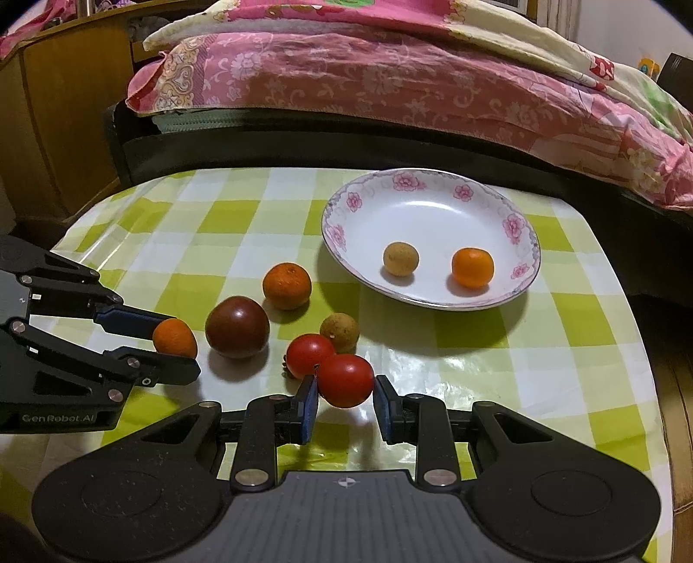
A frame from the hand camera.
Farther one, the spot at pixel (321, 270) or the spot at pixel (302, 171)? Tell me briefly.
The spot at pixel (302, 171).
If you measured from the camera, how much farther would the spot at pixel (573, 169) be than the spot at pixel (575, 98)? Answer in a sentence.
The spot at pixel (573, 169) is farther by 0.051 meters.
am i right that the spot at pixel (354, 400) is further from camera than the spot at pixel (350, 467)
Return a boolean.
false
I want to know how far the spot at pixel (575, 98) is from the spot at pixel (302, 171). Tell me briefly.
Roughly 0.347 meters.
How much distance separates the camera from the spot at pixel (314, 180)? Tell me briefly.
Close to 0.337 meters.
